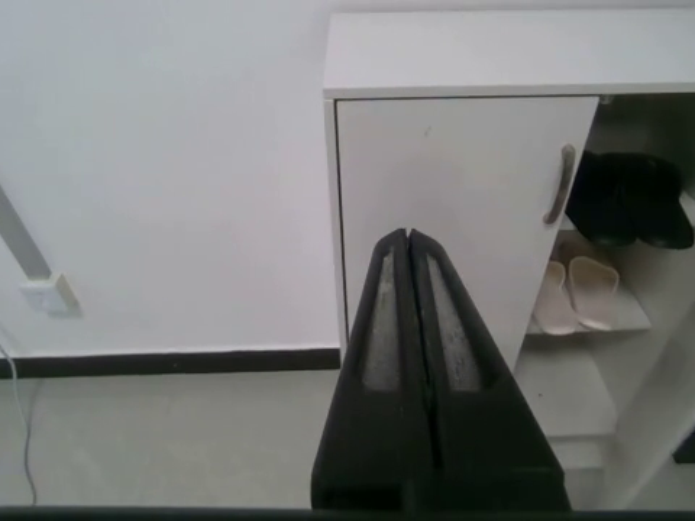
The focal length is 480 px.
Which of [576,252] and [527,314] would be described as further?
[576,252]

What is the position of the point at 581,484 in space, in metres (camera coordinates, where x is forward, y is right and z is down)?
(0.845, 0.431, 0.413)

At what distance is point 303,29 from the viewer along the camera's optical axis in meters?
0.599

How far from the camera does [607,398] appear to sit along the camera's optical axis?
812mm

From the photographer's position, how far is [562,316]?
2.274 ft

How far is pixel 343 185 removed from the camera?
0.436 metres

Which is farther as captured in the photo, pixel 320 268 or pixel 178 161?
pixel 320 268

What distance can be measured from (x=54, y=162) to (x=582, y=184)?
74.6 cm

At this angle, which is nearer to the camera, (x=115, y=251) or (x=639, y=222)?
(x=639, y=222)

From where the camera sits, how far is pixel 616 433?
2.564ft

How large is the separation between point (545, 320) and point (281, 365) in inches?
22.17

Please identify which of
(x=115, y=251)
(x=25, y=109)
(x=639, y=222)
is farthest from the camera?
(x=115, y=251)

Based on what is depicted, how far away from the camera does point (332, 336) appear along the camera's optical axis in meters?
0.972

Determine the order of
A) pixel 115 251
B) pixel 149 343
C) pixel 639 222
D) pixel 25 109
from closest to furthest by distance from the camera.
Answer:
pixel 639 222 < pixel 25 109 < pixel 115 251 < pixel 149 343

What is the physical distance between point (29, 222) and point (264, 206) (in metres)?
0.382

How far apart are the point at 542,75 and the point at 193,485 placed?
86.6 centimetres

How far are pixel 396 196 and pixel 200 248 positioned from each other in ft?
1.578

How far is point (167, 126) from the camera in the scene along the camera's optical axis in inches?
26.86

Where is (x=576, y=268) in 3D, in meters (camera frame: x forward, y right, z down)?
(0.743, 0.369, 0.013)

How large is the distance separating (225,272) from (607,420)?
2.342 ft

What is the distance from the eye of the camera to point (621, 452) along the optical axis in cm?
77.8

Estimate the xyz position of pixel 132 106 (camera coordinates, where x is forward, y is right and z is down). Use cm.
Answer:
(66.4, -29.4, -21.1)

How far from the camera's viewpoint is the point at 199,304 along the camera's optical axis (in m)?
0.911
